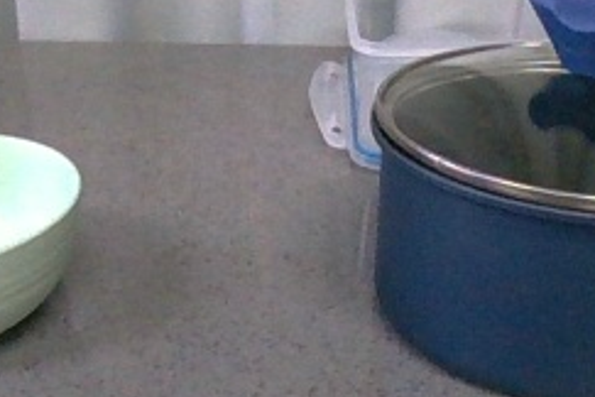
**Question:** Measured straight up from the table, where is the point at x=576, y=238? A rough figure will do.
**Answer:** ~8 cm

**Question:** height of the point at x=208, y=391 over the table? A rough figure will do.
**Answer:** ~0 cm

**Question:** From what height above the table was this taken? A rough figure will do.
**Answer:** ~23 cm

